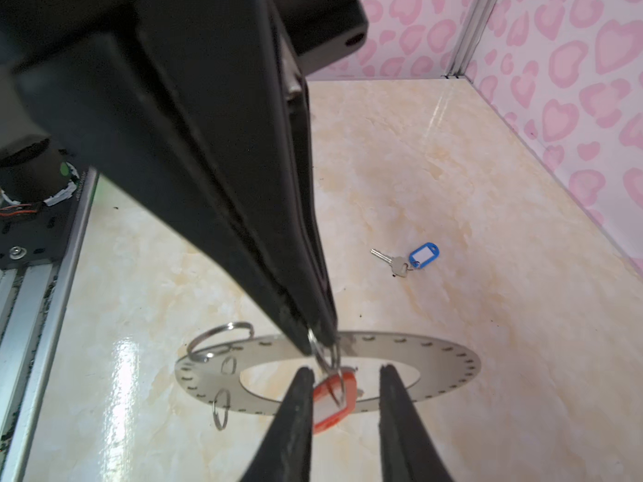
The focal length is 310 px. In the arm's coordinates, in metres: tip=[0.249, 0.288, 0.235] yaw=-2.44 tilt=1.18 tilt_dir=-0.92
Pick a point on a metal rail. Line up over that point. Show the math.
Metal rail: at (18, 334)
Where the gripper would land: (304, 454)
Error right in the image ≈ -0.271 m
Error up in the image ≈ 0.082 m
Image right, in the arm's axes = (cos(yaw), sin(yaw)) = (cos(-2.44), sin(-2.44)) = (-0.764, -0.645)
Image up, in the arm's axes = (-sin(yaw), cos(yaw)) = (0.645, -0.764)
Move = error right * image right + error up * image up = -0.271 * (-0.764, -0.645) + 0.082 * (0.645, -0.764) = (0.260, 0.112) m
New position = tip + move = (0.249, 0.288) + (0.260, 0.112) = (0.509, 0.400) m
Distance to move = sqrt(0.260^2 + 0.112^2) = 0.283 m
Lined up before moving (within 0.02 m)? 0.283 >= 0.02, so no
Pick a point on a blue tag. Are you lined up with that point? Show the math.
Blue tag: at (422, 255)
Where the gripper would land: (304, 454)
Error right in the image ≈ 0.137 m
Error up in the image ≈ 0.195 m
Image right, in the arm's axes = (cos(yaw), sin(yaw)) = (cos(-2.44), sin(-2.44)) = (-0.764, -0.645)
Image up, in the arm's axes = (-sin(yaw), cos(yaw)) = (0.645, -0.764)
Move = error right * image right + error up * image up = 0.137 * (-0.764, -0.645) + 0.195 * (0.645, -0.764) = (0.021, -0.237) m
New position = tip + move = (0.249, 0.288) + (0.021, -0.237) = (0.270, 0.051) m
Distance to move = sqrt(0.021^2 + (-0.237)^2) = 0.238 m
Lined up (within 0.02 m)? 0.238 >= 0.02, so no
